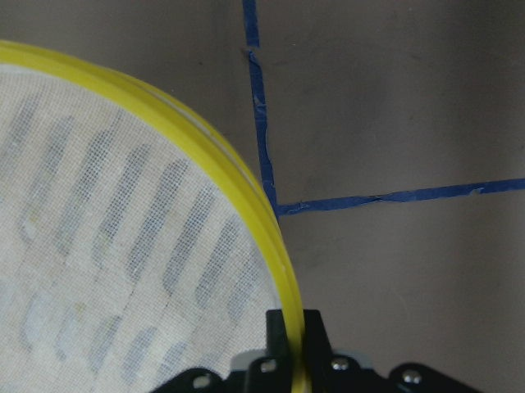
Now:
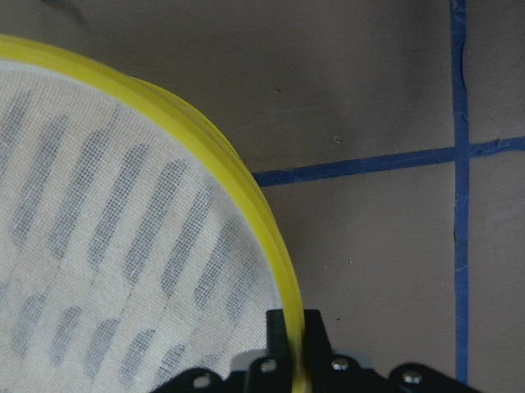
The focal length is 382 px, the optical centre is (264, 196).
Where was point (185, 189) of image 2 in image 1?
moved
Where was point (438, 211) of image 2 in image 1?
hidden
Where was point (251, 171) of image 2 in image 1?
hidden
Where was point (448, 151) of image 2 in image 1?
hidden
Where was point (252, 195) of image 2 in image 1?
moved
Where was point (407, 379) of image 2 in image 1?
on the gripper
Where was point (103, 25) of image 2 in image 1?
out of view
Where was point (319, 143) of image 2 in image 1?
hidden
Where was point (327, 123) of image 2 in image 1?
hidden
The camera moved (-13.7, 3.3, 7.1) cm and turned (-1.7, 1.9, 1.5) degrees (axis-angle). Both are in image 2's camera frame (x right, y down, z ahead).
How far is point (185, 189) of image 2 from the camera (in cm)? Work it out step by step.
Same point in image 1: it moved, so can't triangulate
Depth ≈ 15.6 cm
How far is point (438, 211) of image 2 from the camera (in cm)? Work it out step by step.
Same point in image 1: hidden, so can't triangulate
Depth ≈ 26.4 cm
